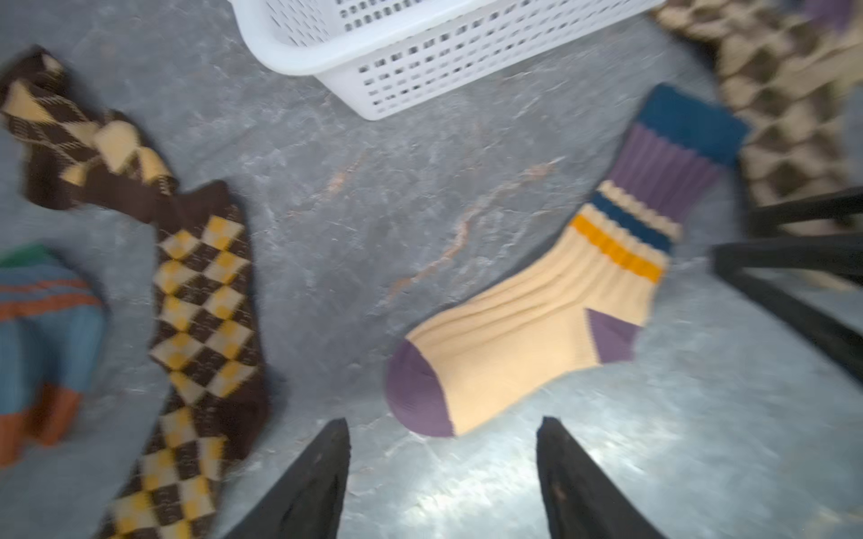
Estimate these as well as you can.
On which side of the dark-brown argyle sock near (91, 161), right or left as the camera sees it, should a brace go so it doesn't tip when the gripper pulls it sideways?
right

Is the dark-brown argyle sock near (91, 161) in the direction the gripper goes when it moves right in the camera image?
no

